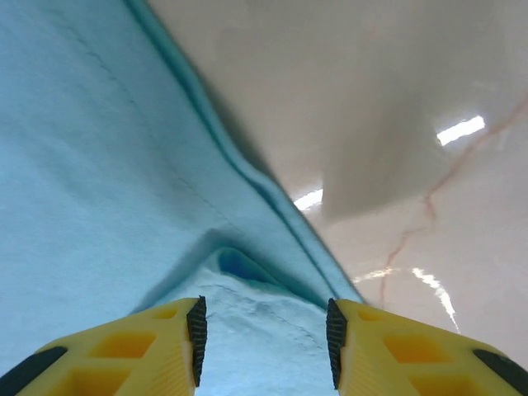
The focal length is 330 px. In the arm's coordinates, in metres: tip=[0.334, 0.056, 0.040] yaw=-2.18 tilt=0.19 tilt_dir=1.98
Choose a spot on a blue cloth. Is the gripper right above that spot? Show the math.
Blue cloth: at (100, 165)
Where the gripper would land: (273, 253)
Gap right in the picture ≈ -0.055 m
Gap up in the picture ≈ 0.033 m
Picture right, in the arm's axes = (cos(yaw), sin(yaw)) = (cos(-2.18), sin(-2.18)) = (-0.572, -0.820)
Picture up, in the arm's axes = (-sin(yaw), cos(yaw)) = (0.820, -0.572)
Move = gap right × picture right + gap up × picture up = -0.055 × (-0.572, -0.820) + 0.033 × (0.820, -0.572) = (0.059, 0.026) m
Goal = tip + move = (0.334, 0.056) + (0.059, 0.026) = (0.393, 0.082) m
Distance to move = √(0.059² + 0.026²) = 0.064 m
Lined up (within 0.02 m)? 0.064 ≥ 0.02, so no
